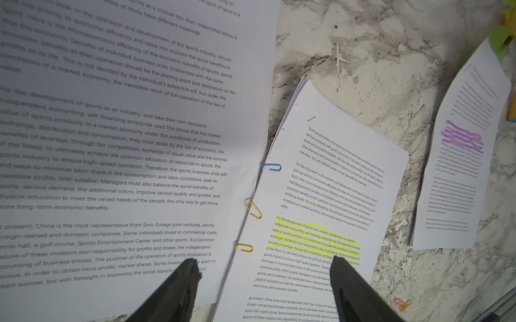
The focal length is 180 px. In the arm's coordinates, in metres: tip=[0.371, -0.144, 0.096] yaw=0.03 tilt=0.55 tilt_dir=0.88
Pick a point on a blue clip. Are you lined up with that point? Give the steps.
Blue clip: pixel (272, 167)
Where the gripper would land: (227, 215)
Error right in the image ~ 0.046 m
Error up in the image ~ 0.042 m
Image right, in the arm's axes = (cos(yaw), sin(yaw)) = (cos(0.03), sin(0.03)) = (1.000, 0.030)
Image up, in the arm's axes = (-sin(yaw), cos(yaw)) = (-0.030, 1.000)
Move = error right * image right + error up * image up = 0.046 * (1.000, 0.030) + 0.042 * (-0.030, 1.000) = (0.045, 0.043) m
Goal = tip + move = (0.371, -0.144) + (0.045, 0.043) = (0.416, -0.101) m
Length of the move = sqrt(0.045**2 + 0.043**2) = 0.062 m
Lined up (within 0.02 m)? 0.062 >= 0.02, so no
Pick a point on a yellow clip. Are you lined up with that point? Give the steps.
Yellow clip: pixel (254, 209)
Where the gripper would land: (227, 215)
Error right in the image ~ 0.027 m
Error up in the image ~ 0.001 m
Image right, in the arm's axes = (cos(yaw), sin(yaw)) = (cos(0.03), sin(0.03)) = (1.000, 0.030)
Image up, in the arm's axes = (-sin(yaw), cos(yaw)) = (-0.030, 1.000)
Move = error right * image right + error up * image up = 0.027 * (1.000, 0.030) + 0.001 * (-0.030, 1.000) = (0.027, 0.002) m
Goal = tip + move = (0.371, -0.144) + (0.027, 0.002) = (0.398, -0.142) m
Length of the move = sqrt(0.027**2 + 0.002**2) = 0.027 m
Lined up (within 0.02 m)? 0.027 >= 0.02, so no
